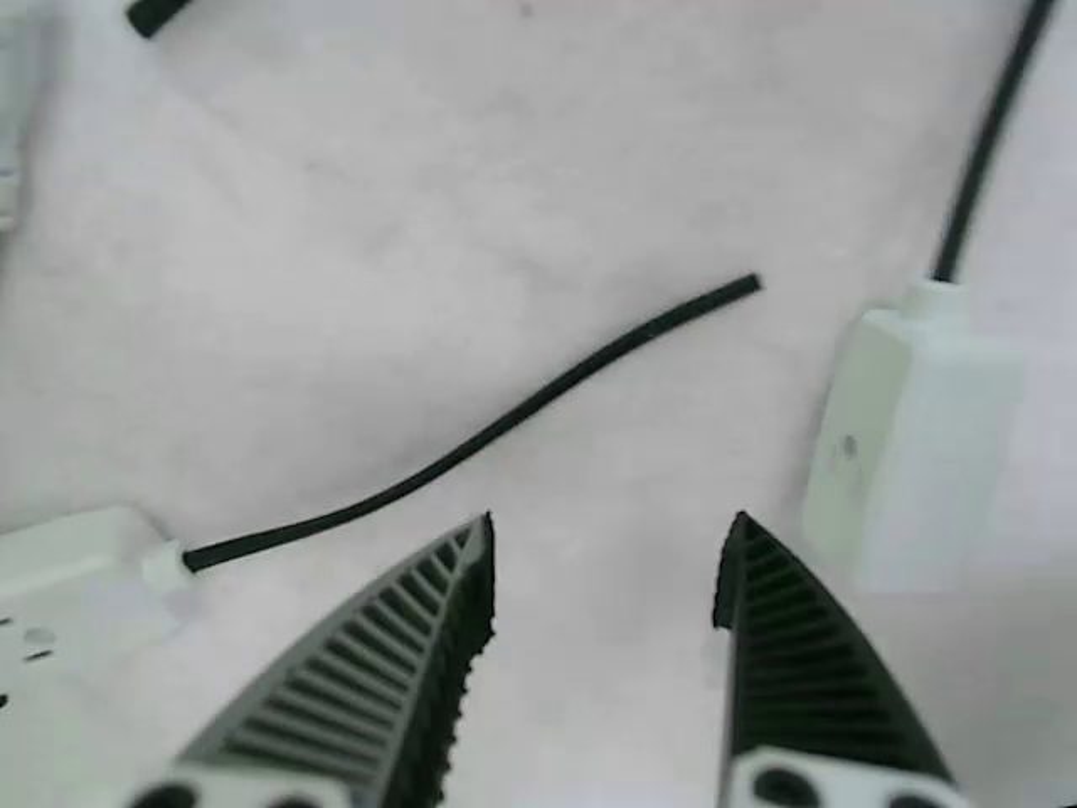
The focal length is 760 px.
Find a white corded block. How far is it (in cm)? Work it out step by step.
Location: (88, 579)
Edge pixels: (62, 518), (103, 660)
Size in the image = √((103 − 62)² + (660 − 518)²) = 148 px
True size ≈ 3.2 cm
Distance = focal length × true size ÷ size in the image = 760 × 3.2 ÷ 148 = 16.4 cm
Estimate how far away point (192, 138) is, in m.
0.110
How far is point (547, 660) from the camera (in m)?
0.190
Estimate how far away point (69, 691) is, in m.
0.197
